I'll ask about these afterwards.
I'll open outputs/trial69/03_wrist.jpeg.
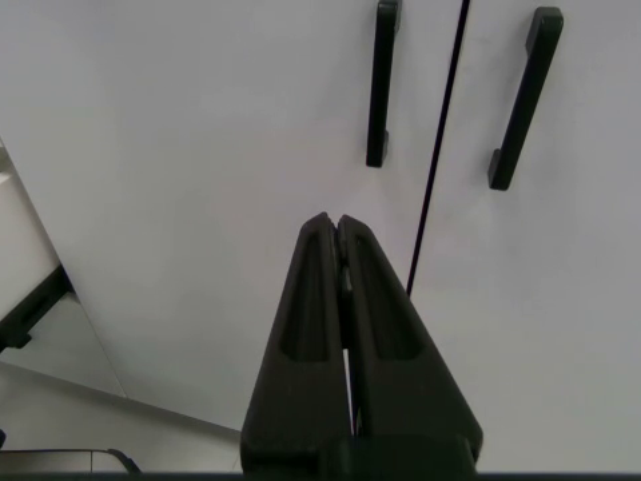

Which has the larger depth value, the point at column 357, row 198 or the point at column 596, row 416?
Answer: The point at column 596, row 416.
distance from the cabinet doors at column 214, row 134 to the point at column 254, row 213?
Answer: Approximately 7.6 centimetres.
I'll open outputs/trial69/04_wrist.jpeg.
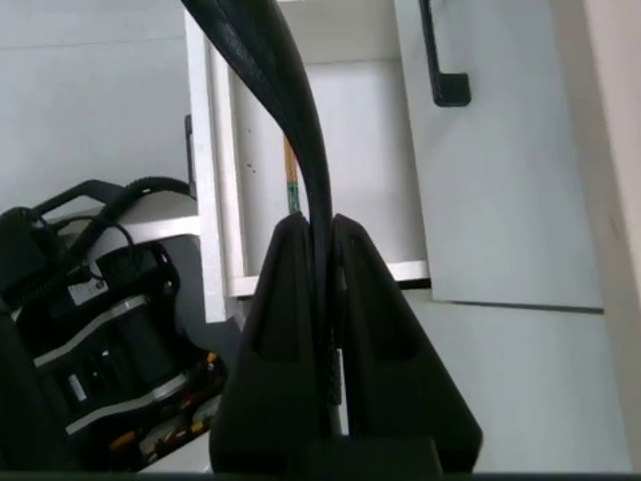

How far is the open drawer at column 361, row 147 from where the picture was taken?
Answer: Approximately 53.9 centimetres.
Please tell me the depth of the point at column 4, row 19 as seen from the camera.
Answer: Approximately 91.2 centimetres.
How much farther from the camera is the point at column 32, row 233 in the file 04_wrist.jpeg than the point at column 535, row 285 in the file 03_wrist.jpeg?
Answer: 24.3 centimetres.
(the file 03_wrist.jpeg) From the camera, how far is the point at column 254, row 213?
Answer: Approximately 37.2 centimetres.
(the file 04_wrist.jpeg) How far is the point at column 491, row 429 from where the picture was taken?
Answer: Approximately 29.0 centimetres.
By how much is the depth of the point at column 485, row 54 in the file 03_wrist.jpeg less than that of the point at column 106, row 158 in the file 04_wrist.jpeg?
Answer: 63.9 centimetres.
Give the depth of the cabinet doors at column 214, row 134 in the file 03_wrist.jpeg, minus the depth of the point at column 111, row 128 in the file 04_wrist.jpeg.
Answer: -57.5 centimetres.
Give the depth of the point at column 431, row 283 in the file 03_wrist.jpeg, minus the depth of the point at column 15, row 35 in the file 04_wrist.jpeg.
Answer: -52.9 centimetres.
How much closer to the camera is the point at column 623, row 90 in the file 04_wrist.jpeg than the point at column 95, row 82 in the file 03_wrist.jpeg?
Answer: 17.0 centimetres.
